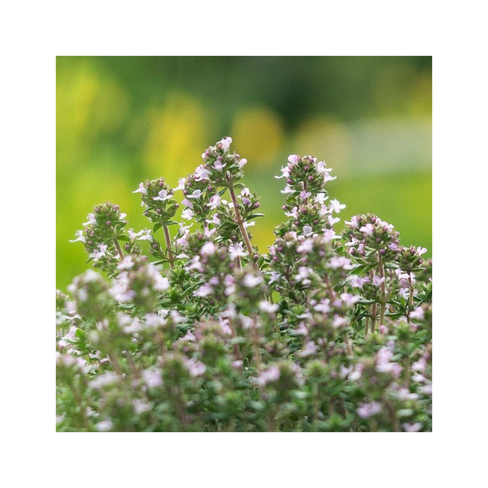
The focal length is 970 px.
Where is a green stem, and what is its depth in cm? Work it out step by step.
Location: (241, 225)
Edge pixels: (230, 185), (256, 268)
Apparent span = √((256 − 230)² + (268 − 185)²) = 87 px
Actual span ≈ 2.6 cm
Depth = focal length × actual span / apparent span = 970 × 2.6 / 87 = 29.0 cm
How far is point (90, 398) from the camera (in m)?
0.278
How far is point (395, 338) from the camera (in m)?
0.271
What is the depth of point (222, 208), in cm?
29.4
